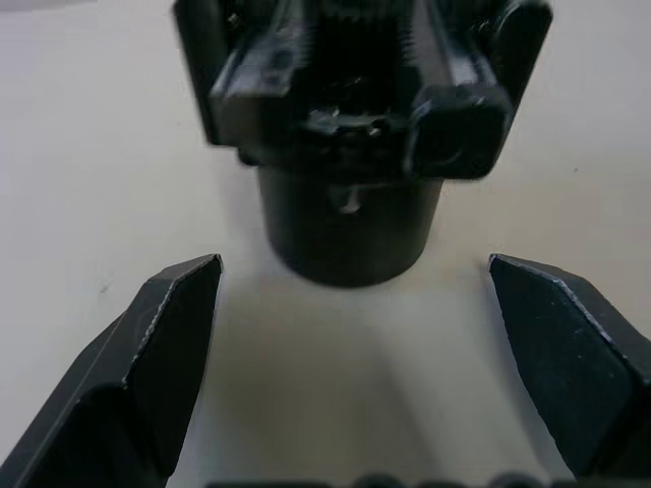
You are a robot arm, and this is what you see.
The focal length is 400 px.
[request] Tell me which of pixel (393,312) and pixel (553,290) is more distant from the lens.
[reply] It's pixel (393,312).
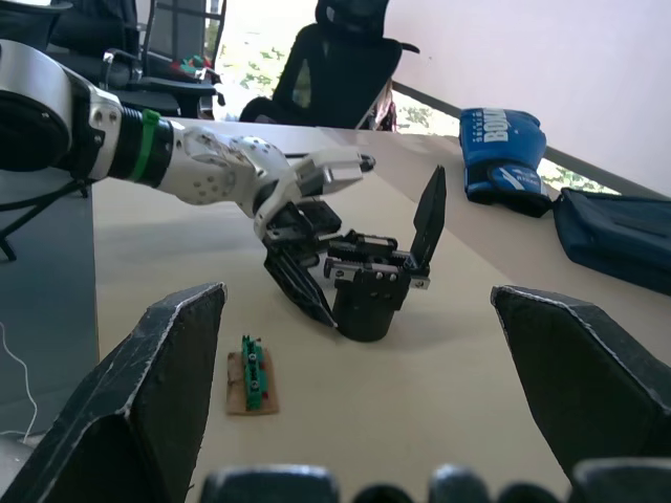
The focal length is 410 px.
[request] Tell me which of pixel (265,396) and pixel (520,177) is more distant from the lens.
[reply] It's pixel (520,177).
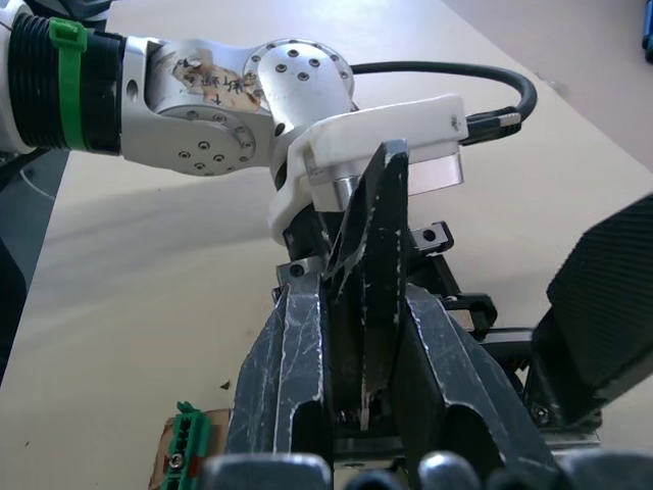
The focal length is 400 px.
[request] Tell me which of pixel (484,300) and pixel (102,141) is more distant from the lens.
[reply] It's pixel (102,141).
